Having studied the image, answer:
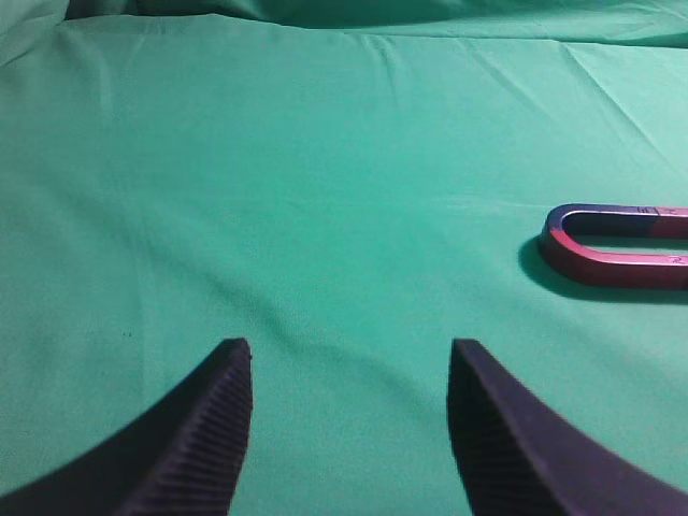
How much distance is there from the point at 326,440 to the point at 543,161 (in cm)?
27.4

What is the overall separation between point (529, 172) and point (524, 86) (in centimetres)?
14.4

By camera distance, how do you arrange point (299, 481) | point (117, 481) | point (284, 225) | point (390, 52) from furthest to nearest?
point (390, 52) → point (284, 225) → point (299, 481) → point (117, 481)

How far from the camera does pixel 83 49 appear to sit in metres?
0.501

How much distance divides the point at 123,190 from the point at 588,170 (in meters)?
0.324

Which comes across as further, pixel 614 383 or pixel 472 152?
pixel 472 152

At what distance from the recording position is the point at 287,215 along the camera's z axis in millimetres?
329

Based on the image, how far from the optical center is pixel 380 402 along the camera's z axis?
23.2cm

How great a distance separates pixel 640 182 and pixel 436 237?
171mm

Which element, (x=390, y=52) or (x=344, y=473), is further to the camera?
(x=390, y=52)

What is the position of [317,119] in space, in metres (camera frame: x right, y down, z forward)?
(-0.021, -0.097, 0.425)

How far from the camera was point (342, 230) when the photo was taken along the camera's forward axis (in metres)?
0.322

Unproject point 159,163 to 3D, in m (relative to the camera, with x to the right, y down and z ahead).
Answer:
(-0.126, -0.052, 0.364)

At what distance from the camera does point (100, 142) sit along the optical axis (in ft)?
1.248

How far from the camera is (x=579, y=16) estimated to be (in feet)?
1.987

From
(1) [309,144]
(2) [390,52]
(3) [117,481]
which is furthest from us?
(2) [390,52]

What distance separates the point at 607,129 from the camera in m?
0.435

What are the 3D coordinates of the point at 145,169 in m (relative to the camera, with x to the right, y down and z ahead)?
(-0.134, -0.048, 0.358)

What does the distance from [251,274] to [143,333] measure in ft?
0.204

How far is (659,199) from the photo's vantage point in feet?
1.202

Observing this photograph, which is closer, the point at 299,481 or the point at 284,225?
the point at 299,481

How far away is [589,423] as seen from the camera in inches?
9.09

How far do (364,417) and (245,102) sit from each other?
30.0cm
